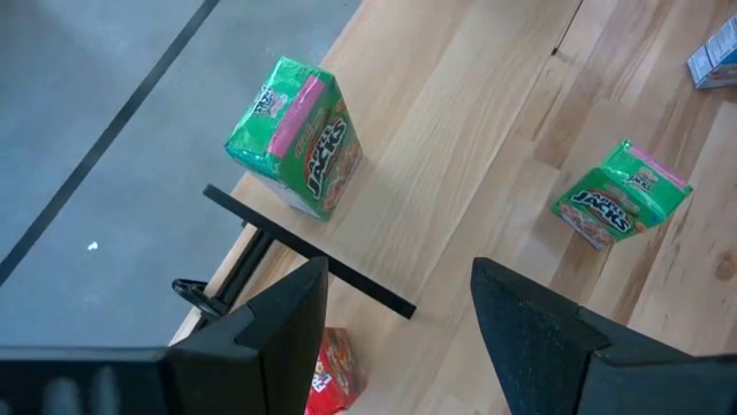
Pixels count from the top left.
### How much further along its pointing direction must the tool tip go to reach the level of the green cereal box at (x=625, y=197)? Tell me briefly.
Estimated 224 mm.

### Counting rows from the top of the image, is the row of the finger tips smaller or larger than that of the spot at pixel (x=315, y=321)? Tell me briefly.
The row number is smaller for the finger tips.

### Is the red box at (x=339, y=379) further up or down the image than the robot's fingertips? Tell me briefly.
In the image, the red box at (x=339, y=379) appears further down.

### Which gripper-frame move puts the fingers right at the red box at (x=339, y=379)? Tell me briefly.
About 39 mm left, 199 mm down and 163 mm forward.

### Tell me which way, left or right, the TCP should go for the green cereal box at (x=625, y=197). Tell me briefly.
Right for the green cereal box at (x=625, y=197).

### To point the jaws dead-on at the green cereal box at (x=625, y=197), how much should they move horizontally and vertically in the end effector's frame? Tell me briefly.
The gripper should go 221 mm right and 48 mm down.

